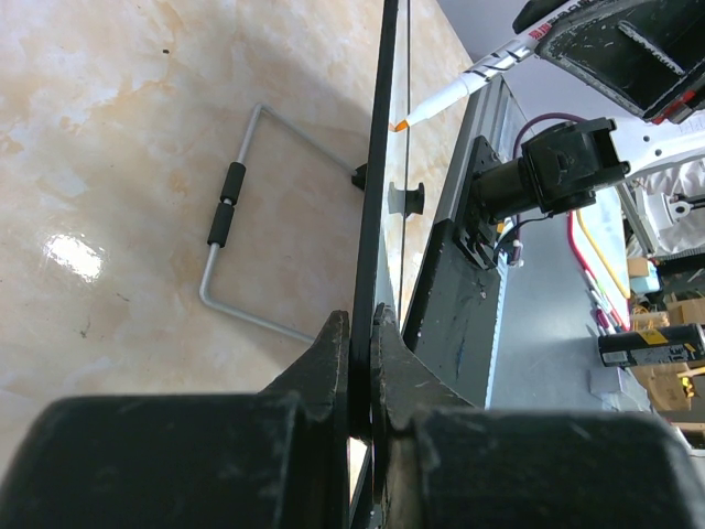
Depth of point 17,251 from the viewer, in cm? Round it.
about 18 centimetres
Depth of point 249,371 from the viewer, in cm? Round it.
about 25 centimetres
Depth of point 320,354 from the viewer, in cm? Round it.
about 10 centimetres
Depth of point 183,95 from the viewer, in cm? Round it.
about 26 centimetres
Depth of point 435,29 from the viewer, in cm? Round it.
about 58 centimetres
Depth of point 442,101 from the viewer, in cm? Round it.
about 19 centimetres
